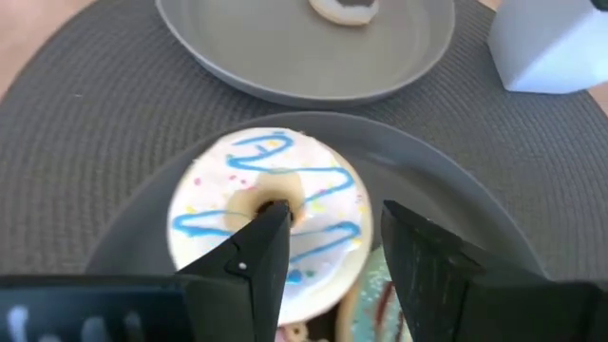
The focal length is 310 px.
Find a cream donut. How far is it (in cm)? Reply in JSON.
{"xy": [264, 165], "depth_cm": 12.4}
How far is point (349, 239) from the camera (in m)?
0.11
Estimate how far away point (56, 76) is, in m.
0.17
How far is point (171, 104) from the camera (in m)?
0.17
